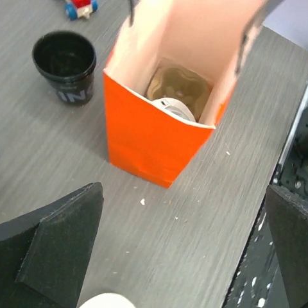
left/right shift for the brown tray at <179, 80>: 1.4 centimeters to the left
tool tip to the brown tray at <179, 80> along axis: 36.2 centimeters
